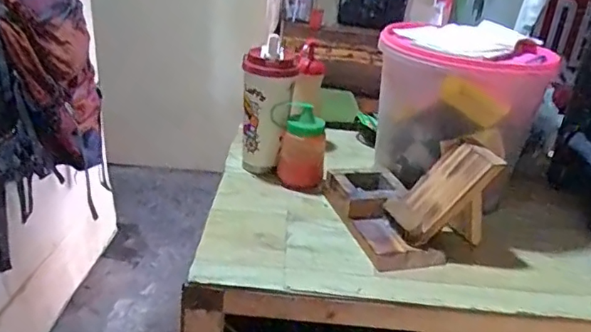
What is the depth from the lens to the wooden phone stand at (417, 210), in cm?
73.9
